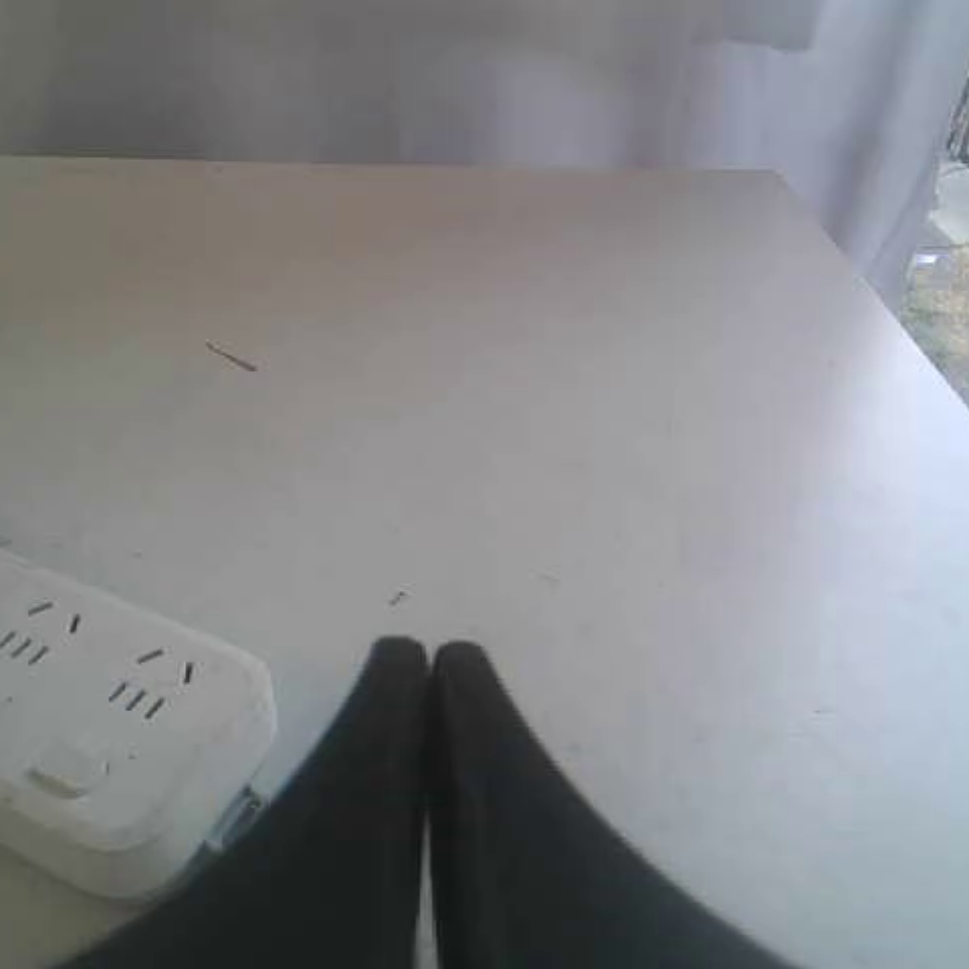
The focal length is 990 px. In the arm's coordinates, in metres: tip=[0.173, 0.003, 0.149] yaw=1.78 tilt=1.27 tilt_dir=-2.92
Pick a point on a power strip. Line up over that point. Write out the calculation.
Power strip: at (75, 725)
Where the gripper would land: below the image
Error right in the image: about -0.085 m
Error up in the image: about 0.071 m
Image right, in the arm's axes = (cos(yaw), sin(yaw)) = (cos(1.78), sin(1.78)) = (-0.208, 0.978)
Image up, in the arm's axes = (-sin(yaw), cos(yaw)) = (-0.978, -0.208)
Move = error right * image right + error up * image up = -0.085 * (-0.208, 0.978) + 0.071 * (-0.978, -0.208) = (-0.052, -0.098) m
New position = tip + move = (0.173, 0.003) + (-0.052, -0.098) = (0.121, -0.095) m
Distance to move = sqrt((-0.052)^2 + (-0.098)^2) = 0.111 m
Lined up before the move (within 0.02 m)? 0.111 >= 0.02, so no
